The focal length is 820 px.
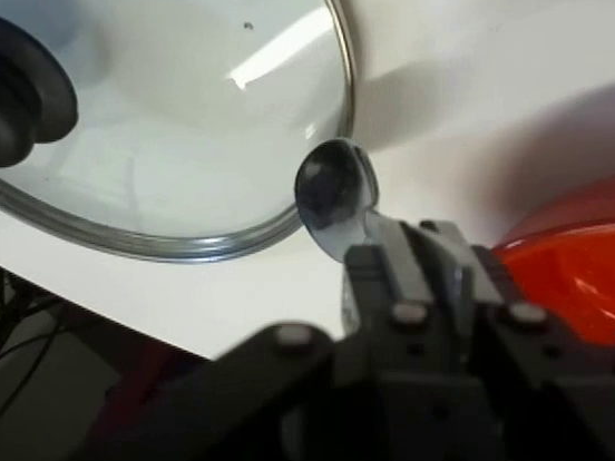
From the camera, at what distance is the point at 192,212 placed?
0.367m

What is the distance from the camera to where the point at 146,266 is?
1.384 feet

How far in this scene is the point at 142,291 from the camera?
17.40 inches

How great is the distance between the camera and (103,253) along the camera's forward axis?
0.396 metres

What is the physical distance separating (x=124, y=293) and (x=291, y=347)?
0.347 m

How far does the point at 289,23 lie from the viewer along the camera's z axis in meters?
0.269

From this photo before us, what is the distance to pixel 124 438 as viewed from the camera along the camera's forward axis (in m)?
0.099

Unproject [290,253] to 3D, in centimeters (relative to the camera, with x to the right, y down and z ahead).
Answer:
(-0.8, 1.0, 37.5)

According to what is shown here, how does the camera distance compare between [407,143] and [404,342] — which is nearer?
[404,342]

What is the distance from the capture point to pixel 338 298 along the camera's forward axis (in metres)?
0.394

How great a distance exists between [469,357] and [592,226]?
0.095m

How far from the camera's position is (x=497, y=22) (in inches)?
9.78

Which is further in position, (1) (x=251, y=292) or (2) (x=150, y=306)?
(2) (x=150, y=306)

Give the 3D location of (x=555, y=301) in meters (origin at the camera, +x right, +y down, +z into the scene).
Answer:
(0.096, 0.027, 0.326)

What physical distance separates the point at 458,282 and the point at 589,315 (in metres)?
0.205

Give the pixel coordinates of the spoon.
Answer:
[335, 190]

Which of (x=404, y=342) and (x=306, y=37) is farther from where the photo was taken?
(x=306, y=37)

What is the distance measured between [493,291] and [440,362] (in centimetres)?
2.9
